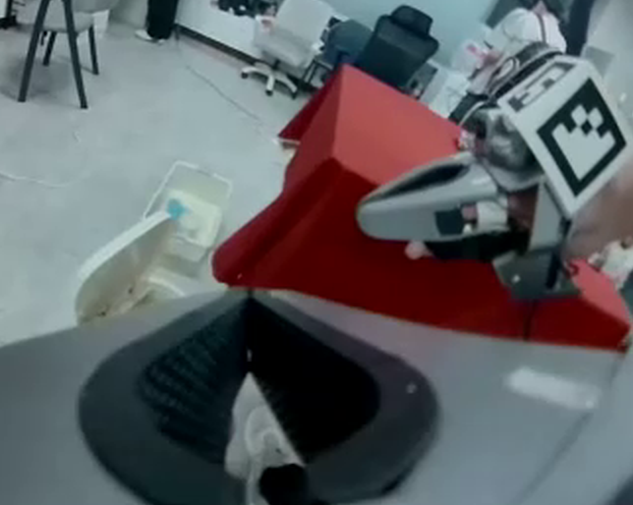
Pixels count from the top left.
Q1. Depth check: is the spot at (460, 173) in front of the spot at (447, 73) from the camera's point of view? True or false?
A1. True.

Q2. What depth does the camera see the spot at (396, 12) at, in m?
A2. About 1.77 m.

Q3. The spot at (484, 283) and the spot at (258, 69): which of them is farther from the lens?
A3. The spot at (258, 69).

Q4. What distance separates the spot at (6, 89) from the camera, in m?
A4. About 0.84 m.

Q5. Determine whether the spot at (227, 16) is positioned at a distance of less than 3.5 m from the camera. True or false?
A5. True.

Q6. Measure the straight-line distance from the spot at (460, 173) to the spot at (396, 12). Answer in m.
A6. About 2.34 m.

